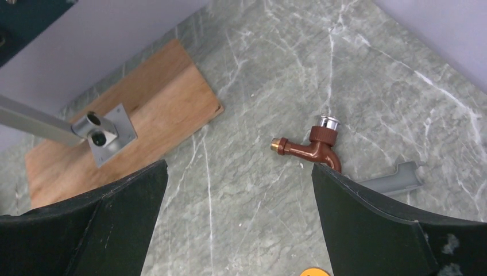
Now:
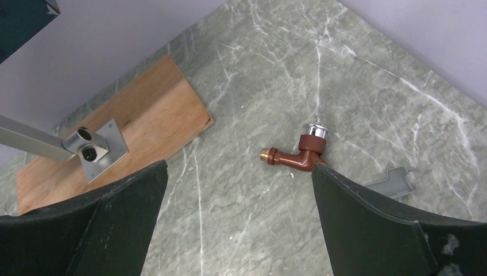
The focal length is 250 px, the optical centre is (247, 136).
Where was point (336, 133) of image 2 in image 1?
[347, 125]
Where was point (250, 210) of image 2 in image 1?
[259, 198]
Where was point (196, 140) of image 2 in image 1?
[205, 127]
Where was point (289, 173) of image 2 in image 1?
[299, 164]
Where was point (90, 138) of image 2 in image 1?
[99, 123]
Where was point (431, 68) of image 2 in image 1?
[446, 61]
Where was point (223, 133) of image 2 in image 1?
[232, 121]
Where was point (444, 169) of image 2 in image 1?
[454, 165]
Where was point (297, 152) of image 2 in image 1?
[308, 143]
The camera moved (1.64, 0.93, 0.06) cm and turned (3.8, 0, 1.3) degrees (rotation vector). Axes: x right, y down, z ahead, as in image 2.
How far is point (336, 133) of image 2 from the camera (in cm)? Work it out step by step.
Same point in image 1: (347, 125)
Lens distortion: small
Corrected for the turn = (347, 125) rotated by (-3.8, 0, -1.3) degrees = (347, 139)
Disparity in x = 347 - 336 = 11 px
Pixels from centre = 347 - 247 = 100 px
Depth = (focal length * move right - pixels from centre * move ahead) / disparity = (250 * 1.64 - 100 * 0.06) / 11 = (410 - 6) / 11 = 404 / 11 = 36.7 cm
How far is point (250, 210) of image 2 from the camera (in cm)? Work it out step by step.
Same point in image 1: (259, 198)
Lens distortion: small
Corrected for the turn = (259, 198) rotated by (-3.8, 0, -1.3) degrees = (261, 216)
Disparity in x = 261 - 250 = 11 px
Pixels from centre = 261 - 247 = 14 px
Depth = (focal length * move right - pixels from centre * move ahead) / disparity = (250 * 1.64 - 14 * 0.06) / 11 = (410 - 0.84) / 11 = 409.16 / 11 = 37.2 cm
